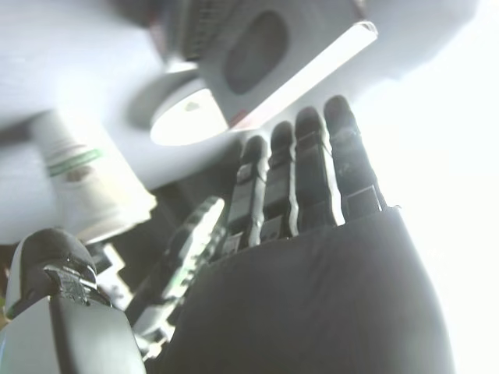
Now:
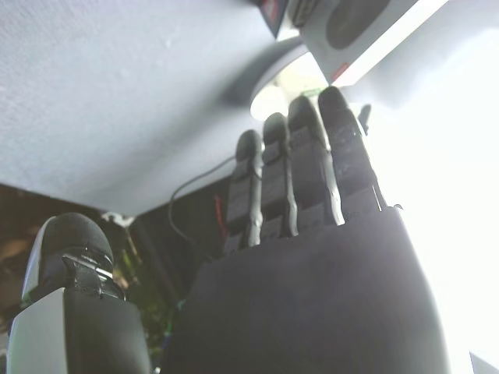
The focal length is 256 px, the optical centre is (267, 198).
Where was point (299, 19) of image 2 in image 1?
[192, 52]
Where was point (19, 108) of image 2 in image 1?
out of view
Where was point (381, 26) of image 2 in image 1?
[278, 79]
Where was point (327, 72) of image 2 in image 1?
[228, 115]
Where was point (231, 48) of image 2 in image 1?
[118, 70]
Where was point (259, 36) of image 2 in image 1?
[153, 60]
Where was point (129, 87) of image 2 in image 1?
out of view
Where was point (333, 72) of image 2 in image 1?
[232, 117]
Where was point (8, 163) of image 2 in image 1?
out of view
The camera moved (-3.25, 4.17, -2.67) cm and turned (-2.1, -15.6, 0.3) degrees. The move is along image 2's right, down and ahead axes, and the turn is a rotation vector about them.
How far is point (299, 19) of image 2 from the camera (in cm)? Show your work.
Same point in image 1: (192, 52)
Lens distortion: small
With the camera's turn undone = (192, 52) rotated by (2.1, 15.6, -0.3) degrees = (262, 46)
Parallax in x = 262 − 299 = -37 px
Pixels from centre = 262 − 267 = -5 px
Depth = (focal length × move right − pixels from centre × move ahead) / parallax = (256 × (-3.25) − (-5) × (-2.67)) / (-37) = (-832 − 13.35) / (-37) = -845.35 / (-37) = 22.8 cm
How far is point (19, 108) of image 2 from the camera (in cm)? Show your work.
Same point in image 1: out of view, so can't triangulate
Estimated depth ≈ 23.1 cm
